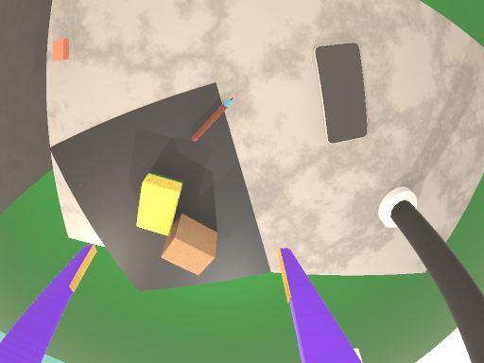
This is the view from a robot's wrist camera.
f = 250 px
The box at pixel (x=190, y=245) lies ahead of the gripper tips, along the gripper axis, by 23 cm.
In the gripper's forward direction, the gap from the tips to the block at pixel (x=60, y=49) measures 27 cm.
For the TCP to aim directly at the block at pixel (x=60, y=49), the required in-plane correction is 25 cm to the left and 13 cm up.
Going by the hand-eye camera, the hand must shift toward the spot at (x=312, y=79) up.
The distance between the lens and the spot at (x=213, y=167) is 41 cm.
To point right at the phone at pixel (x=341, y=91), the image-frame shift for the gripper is up.
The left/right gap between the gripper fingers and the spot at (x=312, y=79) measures 14 cm to the right.
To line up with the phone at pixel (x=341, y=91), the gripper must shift right.
